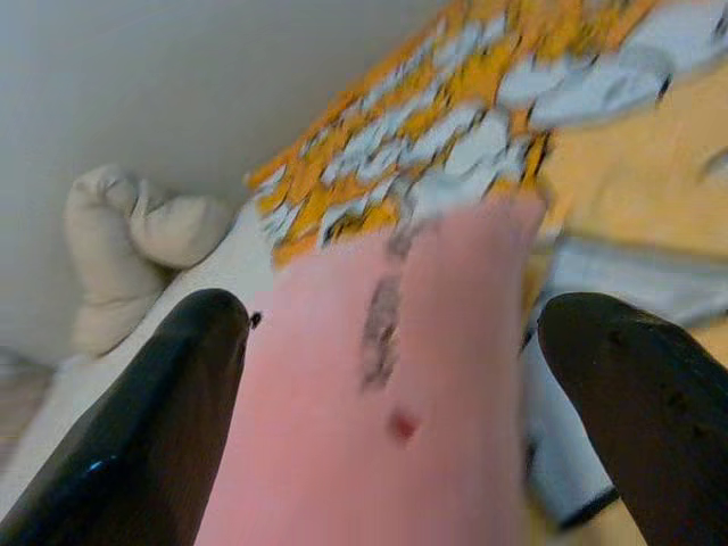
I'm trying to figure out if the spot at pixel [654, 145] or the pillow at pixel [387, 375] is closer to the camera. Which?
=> pillow at pixel [387, 375]
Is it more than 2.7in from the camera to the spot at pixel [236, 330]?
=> Yes.
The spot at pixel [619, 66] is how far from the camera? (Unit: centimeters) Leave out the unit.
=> 45.6
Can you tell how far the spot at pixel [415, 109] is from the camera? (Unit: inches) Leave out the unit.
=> 31.2
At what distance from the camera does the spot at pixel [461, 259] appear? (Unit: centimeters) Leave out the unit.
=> 24.6
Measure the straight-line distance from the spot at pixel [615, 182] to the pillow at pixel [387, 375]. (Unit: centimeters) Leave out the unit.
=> 23.4
